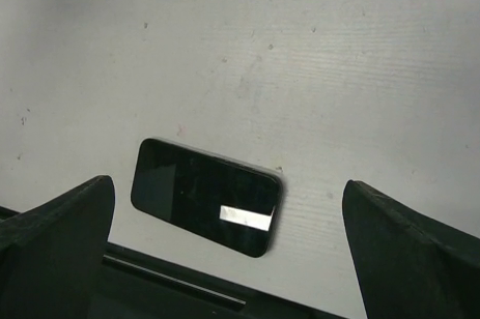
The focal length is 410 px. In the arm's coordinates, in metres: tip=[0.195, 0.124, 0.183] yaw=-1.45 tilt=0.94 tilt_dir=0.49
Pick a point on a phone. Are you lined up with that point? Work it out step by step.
Phone: at (223, 200)
Where the gripper would land if lowered straight down: (337, 155)
Error right in the image: about -0.096 m
Error up in the image: about -0.041 m
Image right, in the arm's axes = (cos(yaw), sin(yaw)) = (cos(-1.45), sin(-1.45)) = (0.121, -0.993)
Image up, in the arm's axes = (-sin(yaw), cos(yaw)) = (0.993, 0.121)
Move = error right * image right + error up * image up = -0.096 * (0.121, -0.993) + (-0.041) * (0.993, 0.121) = (-0.052, 0.090) m
Goal = tip + move = (0.195, 0.124) + (-0.052, 0.090) = (0.143, 0.214) m
Length of the move = sqrt((-0.052)^2 + 0.090^2) = 0.104 m
Lined up (within 0.02 m)? 0.104 >= 0.02, so no
